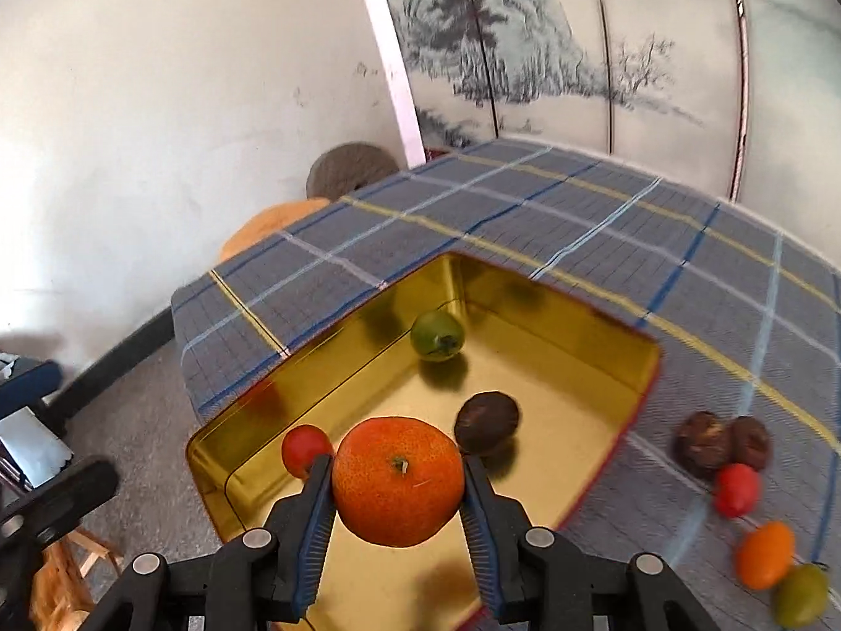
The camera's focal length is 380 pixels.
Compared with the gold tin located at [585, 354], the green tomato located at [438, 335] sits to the left in the photo.
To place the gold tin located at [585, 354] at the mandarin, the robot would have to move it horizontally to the left in the image.
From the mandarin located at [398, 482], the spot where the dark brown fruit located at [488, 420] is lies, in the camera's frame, 5 cm to the right, 0 cm up and 10 cm forward.
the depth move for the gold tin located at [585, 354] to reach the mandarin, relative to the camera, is closer
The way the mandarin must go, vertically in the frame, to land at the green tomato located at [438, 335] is up.
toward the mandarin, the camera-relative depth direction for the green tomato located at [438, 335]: closer
